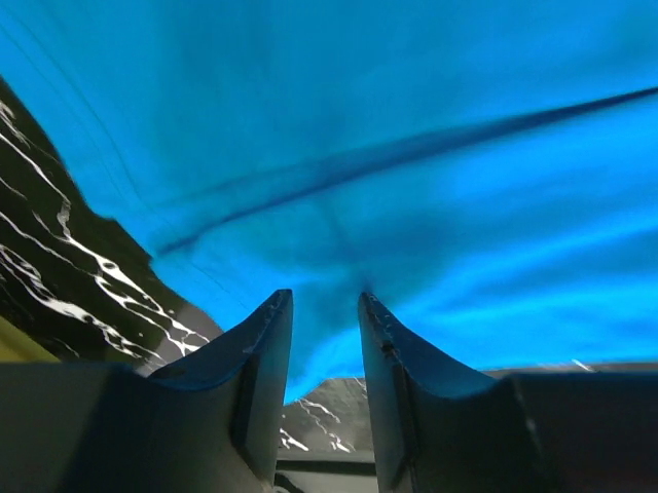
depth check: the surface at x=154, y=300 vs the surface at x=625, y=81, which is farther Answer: surface at x=154, y=300
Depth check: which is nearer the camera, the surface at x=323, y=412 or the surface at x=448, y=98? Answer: surface at x=448, y=98
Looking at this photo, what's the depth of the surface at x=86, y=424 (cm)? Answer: 3.2
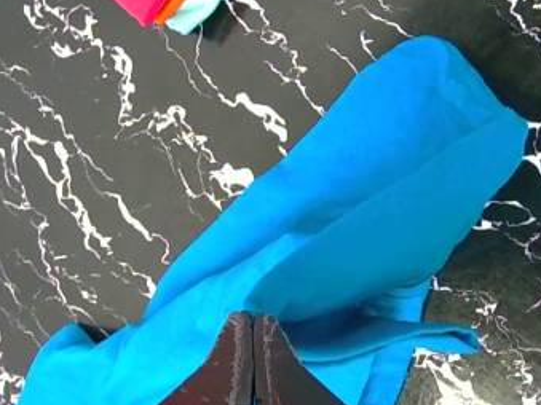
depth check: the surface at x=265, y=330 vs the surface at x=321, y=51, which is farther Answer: surface at x=321, y=51
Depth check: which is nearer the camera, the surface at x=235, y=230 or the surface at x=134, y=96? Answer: surface at x=235, y=230
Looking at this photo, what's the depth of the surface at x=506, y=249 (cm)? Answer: 36.8
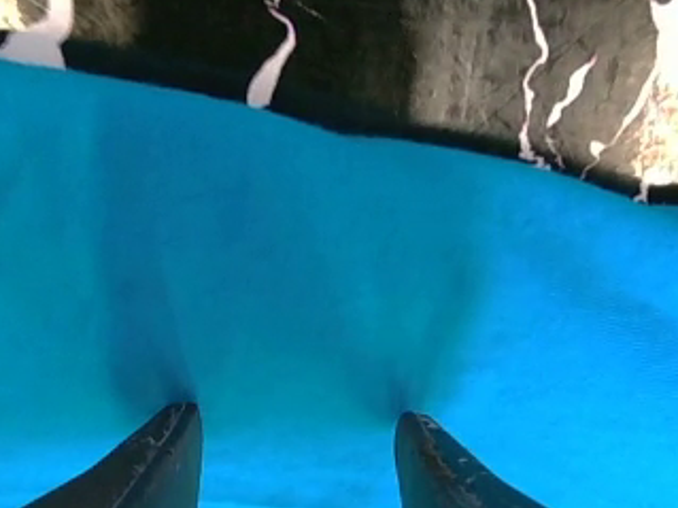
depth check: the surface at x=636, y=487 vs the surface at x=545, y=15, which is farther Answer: surface at x=636, y=487
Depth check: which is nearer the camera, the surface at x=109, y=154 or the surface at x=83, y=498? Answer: surface at x=83, y=498
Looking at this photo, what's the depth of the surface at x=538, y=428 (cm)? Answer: 15.6
